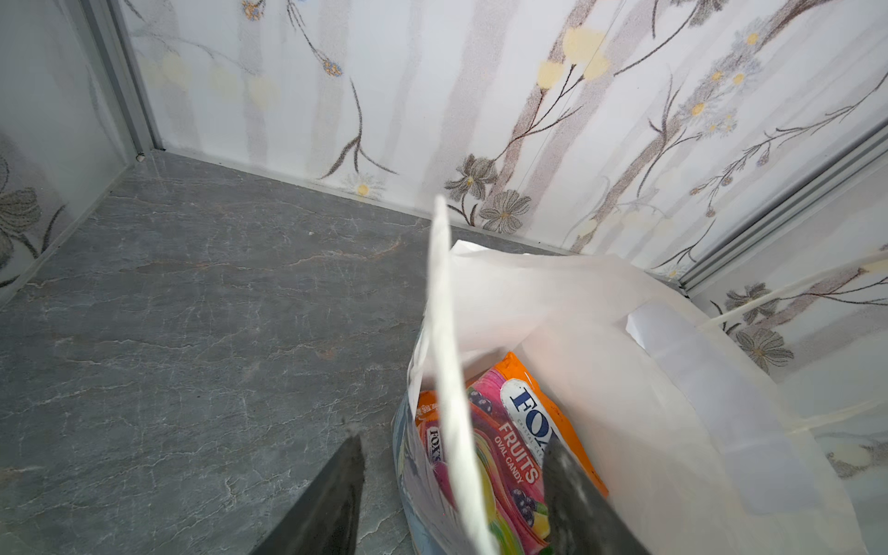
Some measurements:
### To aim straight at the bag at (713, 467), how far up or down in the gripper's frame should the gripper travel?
10.7 cm down.

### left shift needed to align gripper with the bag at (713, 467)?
No.

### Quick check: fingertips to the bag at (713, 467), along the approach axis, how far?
About 6.4 cm.

